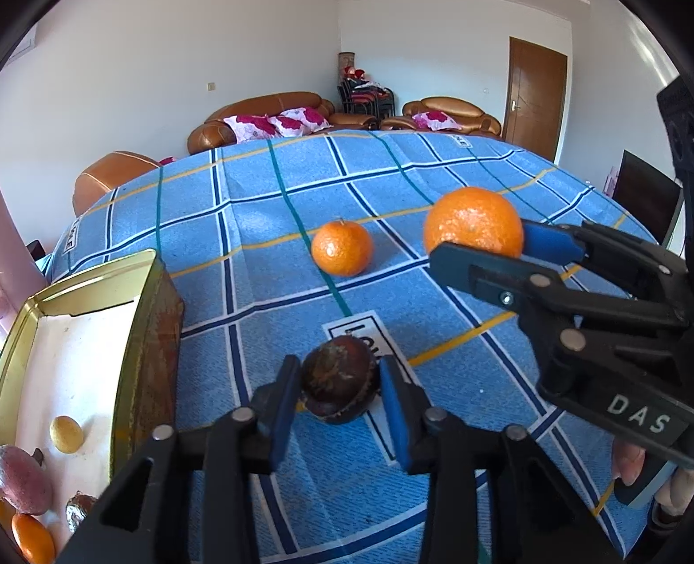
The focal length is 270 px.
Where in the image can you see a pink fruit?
[20, 479]

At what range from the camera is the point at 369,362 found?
114mm

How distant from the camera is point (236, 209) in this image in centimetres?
26.7

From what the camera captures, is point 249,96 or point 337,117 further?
point 337,117

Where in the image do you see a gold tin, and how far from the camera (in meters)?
[141,328], 0.112 meters

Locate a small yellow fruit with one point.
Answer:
(66, 434)

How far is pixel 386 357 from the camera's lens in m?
0.110

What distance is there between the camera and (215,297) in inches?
7.64

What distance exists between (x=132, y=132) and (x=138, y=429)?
8.469ft

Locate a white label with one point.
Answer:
(359,333)

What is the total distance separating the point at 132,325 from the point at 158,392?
0.126 ft

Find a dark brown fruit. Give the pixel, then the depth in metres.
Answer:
[338,385], 0.108 metres

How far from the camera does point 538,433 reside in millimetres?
108

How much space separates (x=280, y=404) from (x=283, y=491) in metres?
0.059

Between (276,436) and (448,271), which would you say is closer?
(276,436)

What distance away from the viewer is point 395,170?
33.1cm

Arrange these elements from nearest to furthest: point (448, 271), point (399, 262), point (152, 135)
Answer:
point (448, 271), point (399, 262), point (152, 135)

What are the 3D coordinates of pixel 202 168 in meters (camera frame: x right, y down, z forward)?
(-0.183, -0.147, 0.290)

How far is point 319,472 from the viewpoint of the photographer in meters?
0.103

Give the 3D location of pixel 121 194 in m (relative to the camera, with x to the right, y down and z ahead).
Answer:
(-0.301, -0.124, 0.257)

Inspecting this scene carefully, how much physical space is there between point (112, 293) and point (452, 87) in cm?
430.9

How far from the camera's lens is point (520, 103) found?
2.671 m
